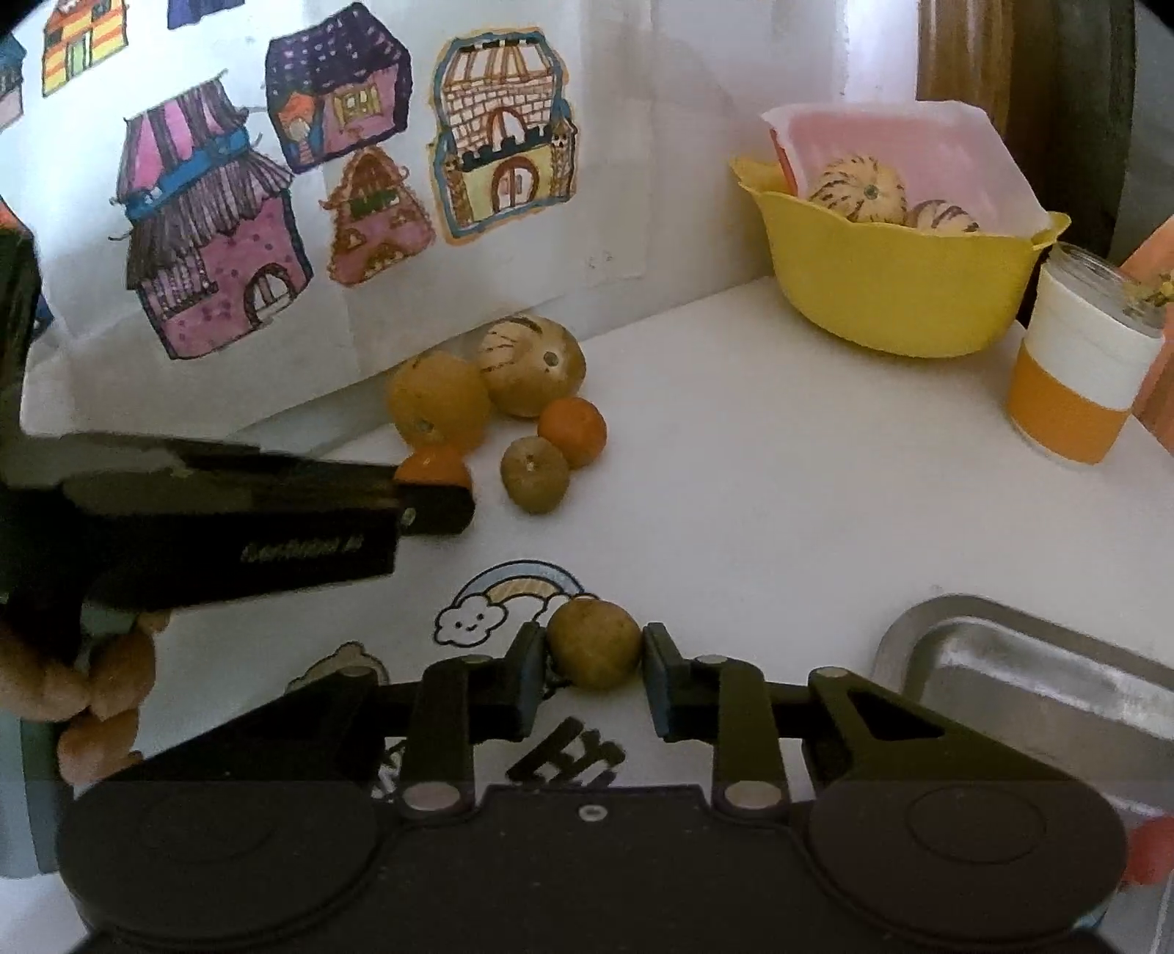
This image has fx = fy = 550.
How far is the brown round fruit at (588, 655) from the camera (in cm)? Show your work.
True span: about 2.4 cm
Opposite edges: (577, 687), (608, 602)
Apparent span = sqrt((608 - 577)^2 + (687 - 602)^2) = 90 px
Distance from the camera = focal length * true span / apparent span = 550 * 2.4 / 90 = 14.7 cm
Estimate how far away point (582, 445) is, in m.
0.226
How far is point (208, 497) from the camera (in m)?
0.102
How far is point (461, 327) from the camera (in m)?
0.260
